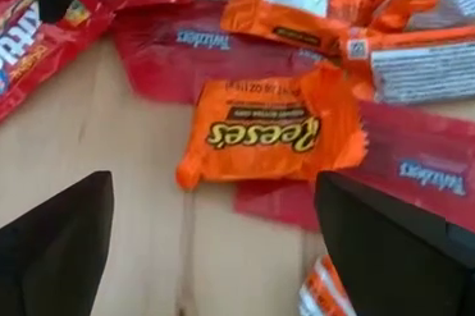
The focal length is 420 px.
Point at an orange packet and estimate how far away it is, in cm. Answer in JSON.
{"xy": [277, 127], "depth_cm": 16.7}
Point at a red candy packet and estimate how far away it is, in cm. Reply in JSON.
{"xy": [442, 160], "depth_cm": 16.8}
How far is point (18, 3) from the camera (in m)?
0.195
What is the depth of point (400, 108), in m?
0.181
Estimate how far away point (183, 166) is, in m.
0.163
